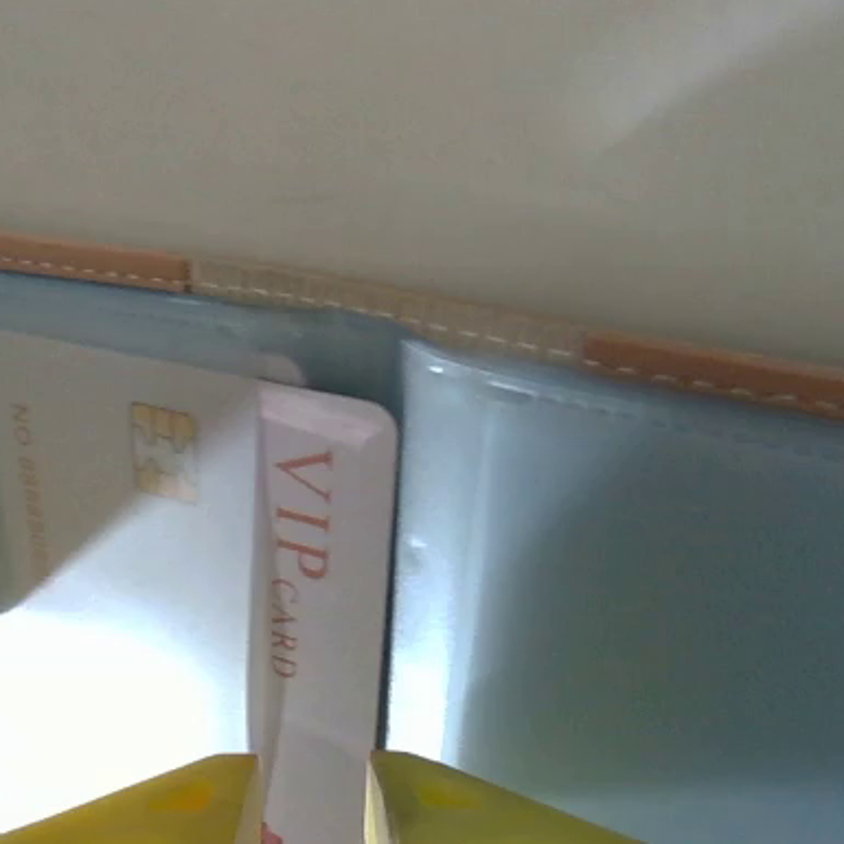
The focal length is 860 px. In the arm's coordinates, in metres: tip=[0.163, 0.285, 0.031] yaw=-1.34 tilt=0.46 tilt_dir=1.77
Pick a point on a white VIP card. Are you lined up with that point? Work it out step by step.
White VIP card: pixel (318, 599)
Where the gripper would land: (357, 733)
Gap right in the picture ≈ -0.005 m
Gap up in the picture ≈ 0.017 m
Picture right, in the arm's axes = (cos(yaw), sin(yaw)) = (cos(-1.34), sin(-1.34)) = (0.229, -0.973)
Picture up, in the arm's axes = (-sin(yaw), cos(yaw)) = (0.973, 0.229)
Move = gap right * picture right + gap up * picture up = -0.005 * (0.229, -0.973) + 0.017 * (0.973, 0.229) = (0.015, 0.009) m
Goal = tip + move = (0.163, 0.285) + (0.015, 0.009) = (0.178, 0.294) m
Distance to move = sqrt(0.015^2 + 0.009^2) = 0.017 m
Lined up (within 0.02 m)? 0.017 < 0.02, so yes
